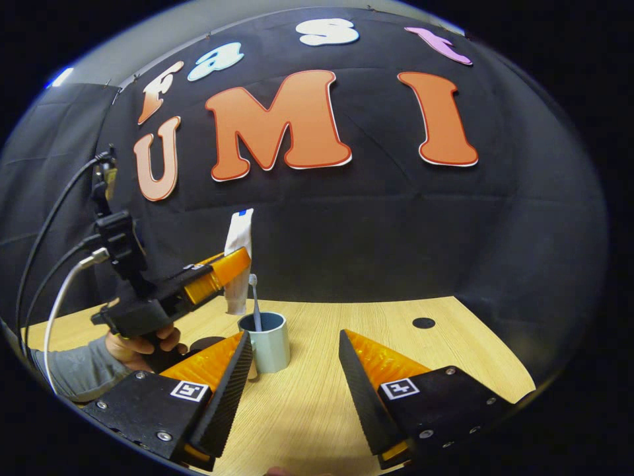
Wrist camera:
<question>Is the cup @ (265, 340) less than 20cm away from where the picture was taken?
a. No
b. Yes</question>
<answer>a. No</answer>
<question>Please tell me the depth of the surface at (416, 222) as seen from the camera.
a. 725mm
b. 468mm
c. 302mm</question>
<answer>b. 468mm</answer>
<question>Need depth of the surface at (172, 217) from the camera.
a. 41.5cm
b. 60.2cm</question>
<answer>b. 60.2cm</answer>
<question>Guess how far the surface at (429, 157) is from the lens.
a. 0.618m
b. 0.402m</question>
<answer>b. 0.402m</answer>
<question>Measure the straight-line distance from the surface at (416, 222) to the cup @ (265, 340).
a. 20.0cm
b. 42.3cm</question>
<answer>b. 42.3cm</answer>
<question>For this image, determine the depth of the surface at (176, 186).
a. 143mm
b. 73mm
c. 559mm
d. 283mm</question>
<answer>c. 559mm</answer>
